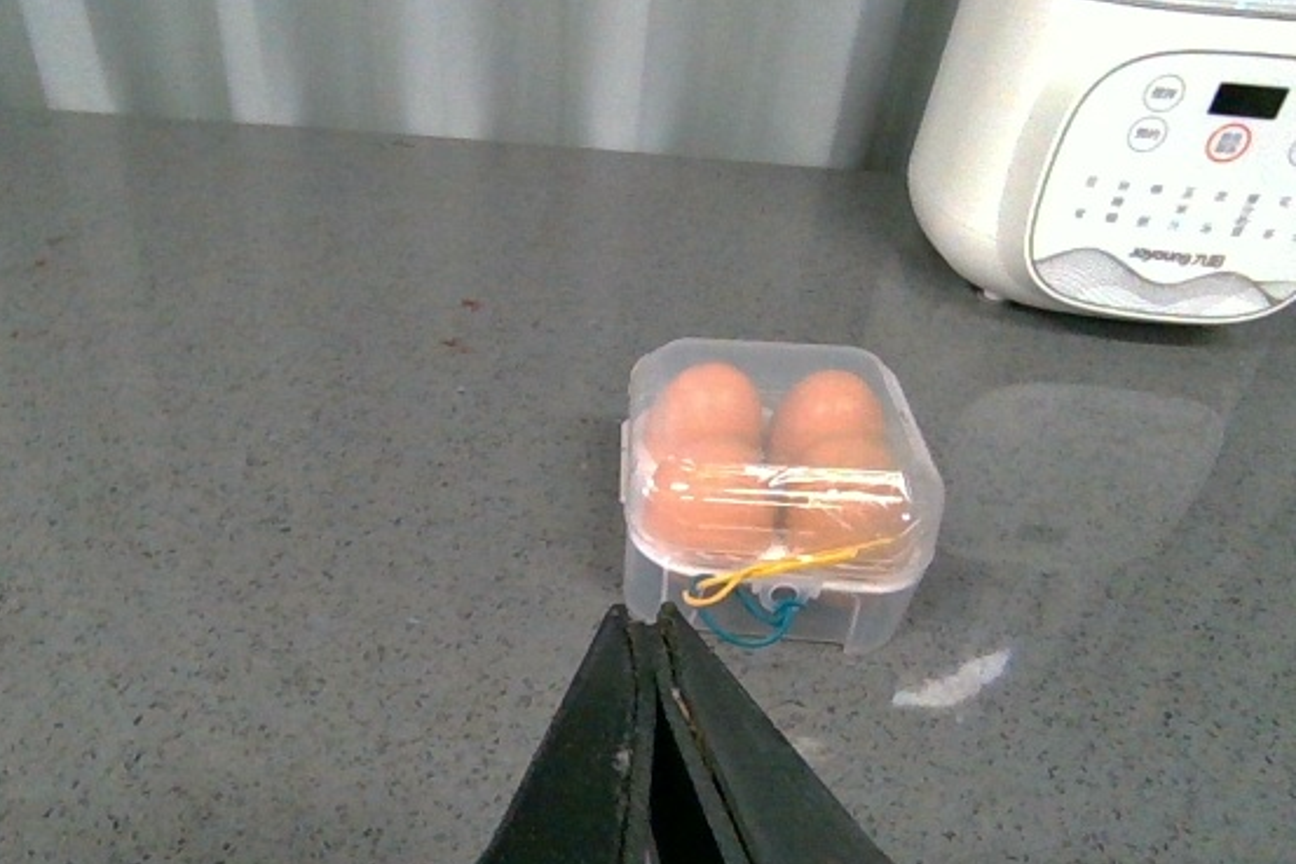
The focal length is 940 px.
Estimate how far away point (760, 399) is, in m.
0.329
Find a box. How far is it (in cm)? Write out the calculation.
Position in the image: (776, 474)
Opposite edges: (621, 484), (941, 505)
Span in pixels = √((941 − 621)² + (505 − 484)²) = 321 px
Actual span ≈ 9.8 cm
Distance = focal length × actual span ÷ span in pixels = 940 × 9.8 ÷ 321 = 28.7 cm
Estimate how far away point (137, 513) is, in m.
0.348
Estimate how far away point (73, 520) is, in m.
0.344
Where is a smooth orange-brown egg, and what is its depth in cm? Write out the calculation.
Position in the image: (711, 403)
Opposite edges: (647, 414), (761, 400)
Span in pixels = √((761 − 647)² + (414 − 400)²) = 115 px
Actual span ≈ 4.2 cm
Distance = focal length × actual span ÷ span in pixels = 940 × 4.2 ÷ 115 = 34.3 cm
